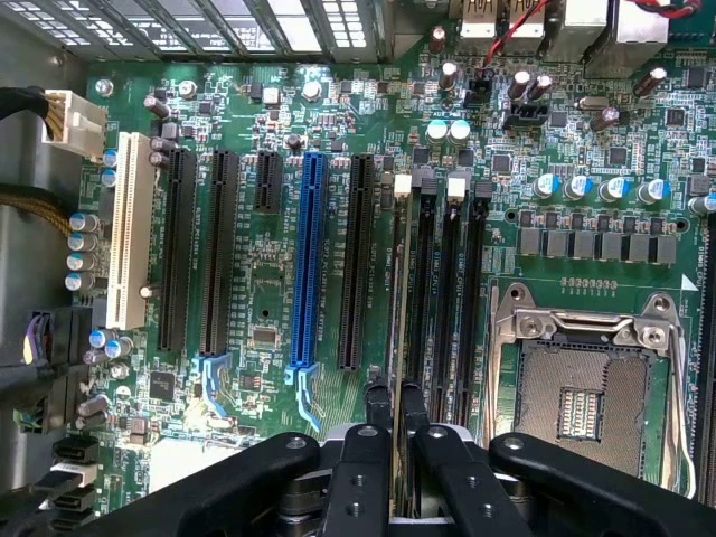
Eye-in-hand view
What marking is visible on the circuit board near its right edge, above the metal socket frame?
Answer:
A solid white triangle
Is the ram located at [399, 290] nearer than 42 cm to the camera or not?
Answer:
Yes.
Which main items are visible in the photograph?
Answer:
Motherboard, expansion slots, memory slots, processor socket, capacitors, cables, gripper
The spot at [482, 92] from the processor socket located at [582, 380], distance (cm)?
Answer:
12.3
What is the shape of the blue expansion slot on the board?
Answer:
The blue expansion slot is a long, narrow rectangle.
